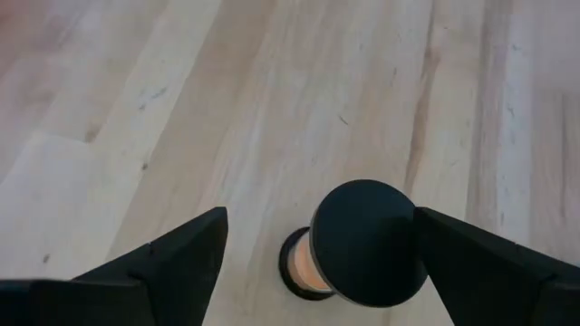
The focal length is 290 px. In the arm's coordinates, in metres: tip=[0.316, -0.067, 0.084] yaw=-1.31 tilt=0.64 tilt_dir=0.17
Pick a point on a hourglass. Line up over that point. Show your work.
Hourglass: at (358, 244)
Where the gripper would land: (319, 217)
Gap right in the image ≈ 0.013 m
Gap up in the image ≈ -0.011 m
Image right, in the arm's axes = (cos(yaw), sin(yaw)) = (cos(-1.31), sin(-1.31)) = (0.258, -0.966)
Image up, in the arm's axes = (-sin(yaw), cos(yaw)) = (0.966, 0.258)
Move = gap right · image right + gap up · image up = 0.013 · (0.258, -0.966) + (-0.011) · (0.966, 0.258) = (-0.007, -0.015) m
Goal = tip + move = (0.316, -0.067) + (-0.007, -0.015) = (0.309, -0.082) m
Length of the move = √((-0.007)² + (-0.015)²) = 0.017 m
Lined up before moving (within 0.02 m)? 0.017 < 0.02, so yes
